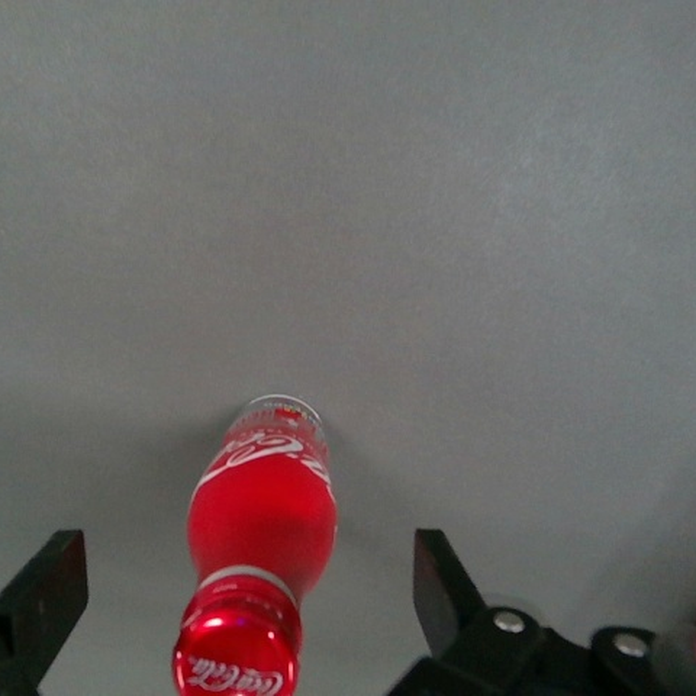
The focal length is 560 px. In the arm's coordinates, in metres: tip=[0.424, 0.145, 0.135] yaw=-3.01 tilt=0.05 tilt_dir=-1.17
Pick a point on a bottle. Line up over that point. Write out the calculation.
Bottle: pixel (261, 511)
Where the gripper would land: (250, 507)
Offset right in the image ≈ 0.003 m
Offset up in the image ≈ -0.001 m
Image right, in the arm's axes = (cos(yaw), sin(yaw)) = (cos(-3.01), sin(-3.01)) = (-0.991, -0.131)
Image up, in the arm's axes = (-sin(yaw), cos(yaw)) = (0.131, -0.991)
Move = offset right × image right + offset up × image up = 0.003 × (-0.991, -0.131) + (-0.001) × (0.131, -0.991) = (-0.003, 0.001) m
Target = tip + move = (0.424, 0.145) + (-0.003, 0.001) = (0.421, 0.146) m
Distance to move = √((-0.003)² + 0.001²) = 0.003 m
Lined up to begin with (within 0.02 m)? 0.003 < 0.02, so yes
